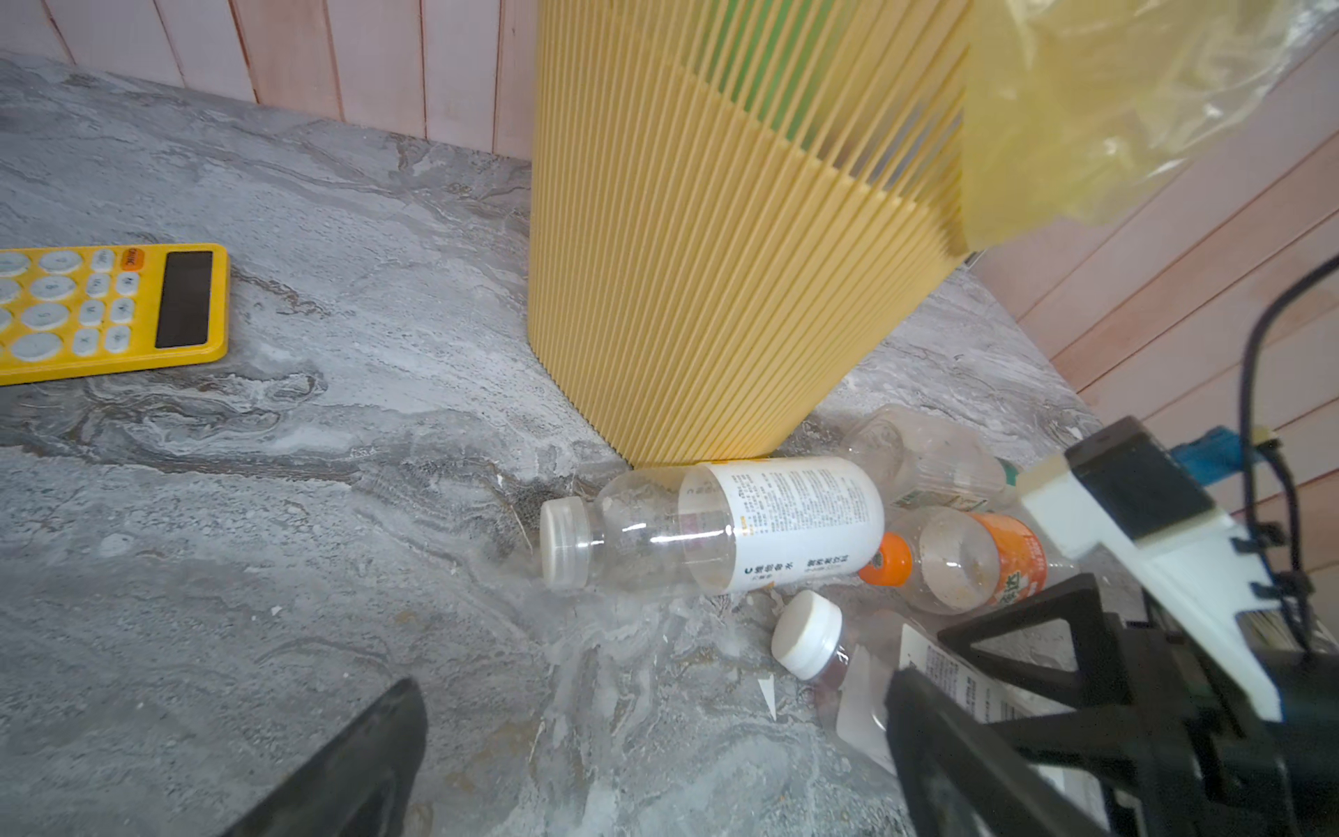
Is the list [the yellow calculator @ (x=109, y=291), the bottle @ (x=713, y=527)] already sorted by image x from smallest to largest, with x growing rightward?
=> Yes
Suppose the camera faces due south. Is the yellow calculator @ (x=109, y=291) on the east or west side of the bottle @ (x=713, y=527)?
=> East
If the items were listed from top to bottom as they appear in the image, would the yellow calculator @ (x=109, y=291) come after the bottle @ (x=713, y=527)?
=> No
